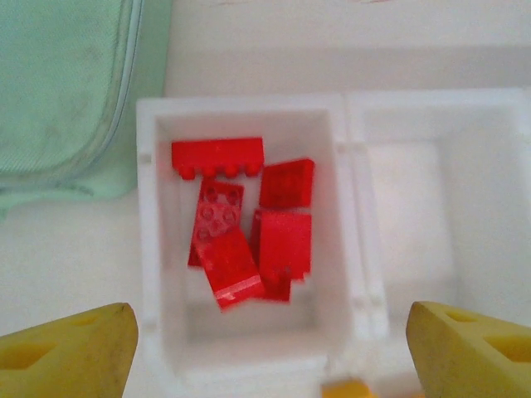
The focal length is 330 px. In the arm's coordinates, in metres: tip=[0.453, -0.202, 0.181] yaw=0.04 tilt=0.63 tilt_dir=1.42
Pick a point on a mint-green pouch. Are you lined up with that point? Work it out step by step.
Mint-green pouch: at (57, 92)
Going straight down, the gripper lands at: (246, 285)
Gap right in the image ≈ -0.099 m
Gap up in the image ≈ 0.100 m
Image right, in the arm's axes = (cos(yaw), sin(yaw)) = (cos(0.04), sin(0.04)) = (0.999, 0.040)
Image up, in the arm's axes = (-sin(yaw), cos(yaw)) = (-0.040, 0.999)
Move = gap right × image right + gap up × image up = -0.099 × (0.999, 0.040) + 0.100 × (-0.040, 0.999) = (-0.103, 0.096) m
Target = tip + move = (0.453, -0.202) + (-0.103, 0.096) = (0.350, -0.106) m
Length of the move = √((-0.103)² + 0.096²) = 0.141 m
Lined up (within 0.02 m)? 0.141 ≥ 0.02, so no
